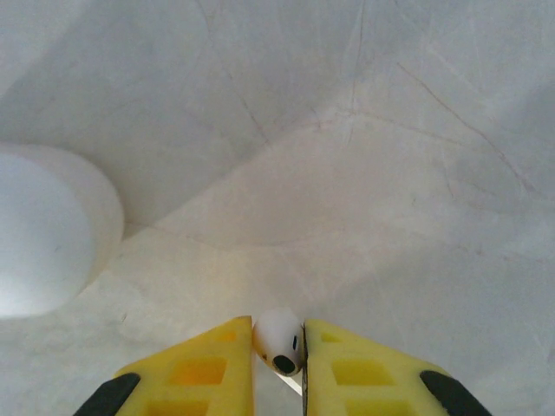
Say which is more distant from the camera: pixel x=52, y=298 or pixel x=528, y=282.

Looks like pixel x=528, y=282.

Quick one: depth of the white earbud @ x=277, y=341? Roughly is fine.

It's roughly 8 cm from the lens.

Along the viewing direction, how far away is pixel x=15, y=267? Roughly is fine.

8 cm from the camera.

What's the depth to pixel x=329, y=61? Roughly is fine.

That's 9 cm.

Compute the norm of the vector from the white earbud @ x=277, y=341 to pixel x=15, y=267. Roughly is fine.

It comes to 6 cm.

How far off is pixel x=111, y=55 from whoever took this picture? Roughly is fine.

Roughly 9 cm from the viewpoint.

